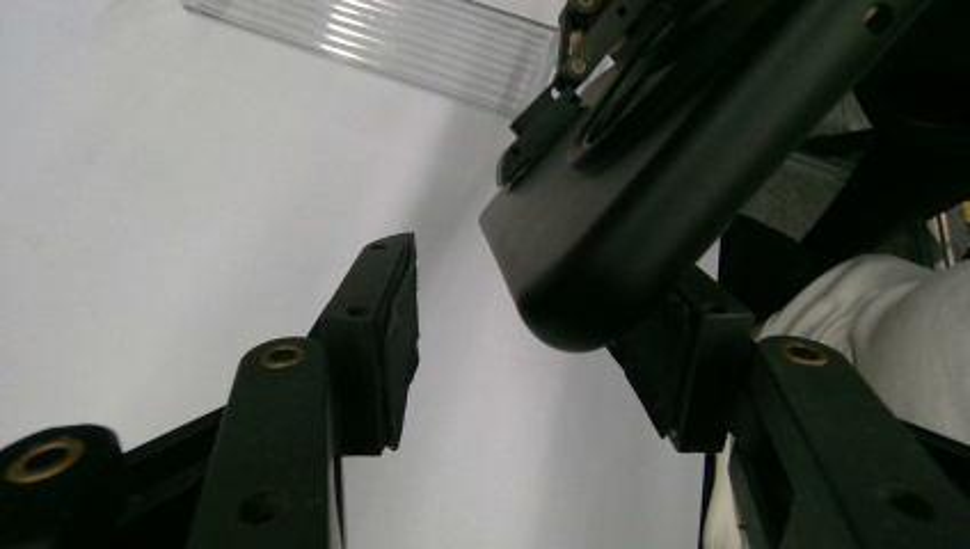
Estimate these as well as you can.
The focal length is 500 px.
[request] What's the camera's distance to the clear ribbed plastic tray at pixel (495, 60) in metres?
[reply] 0.351
